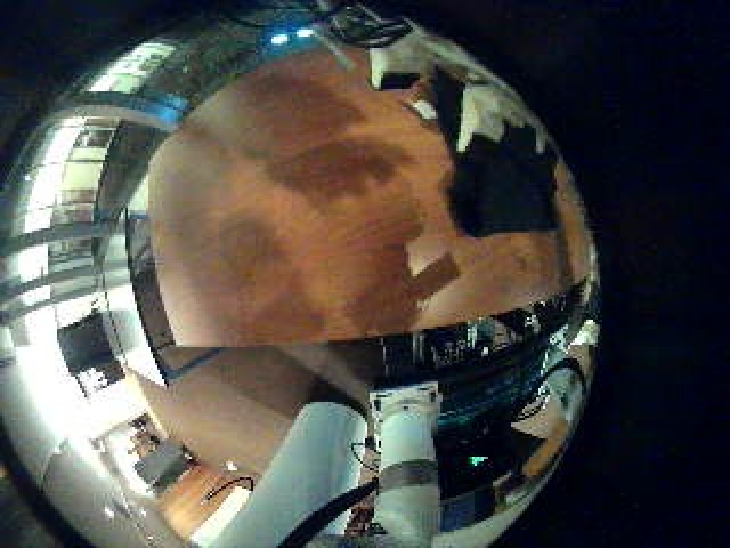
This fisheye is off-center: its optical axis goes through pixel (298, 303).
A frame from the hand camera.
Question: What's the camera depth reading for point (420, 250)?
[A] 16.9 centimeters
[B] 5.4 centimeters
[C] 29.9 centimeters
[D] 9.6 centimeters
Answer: A

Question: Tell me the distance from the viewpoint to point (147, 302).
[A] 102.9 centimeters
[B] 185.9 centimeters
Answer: B

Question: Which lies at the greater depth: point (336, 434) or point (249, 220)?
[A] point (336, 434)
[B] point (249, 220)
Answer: A

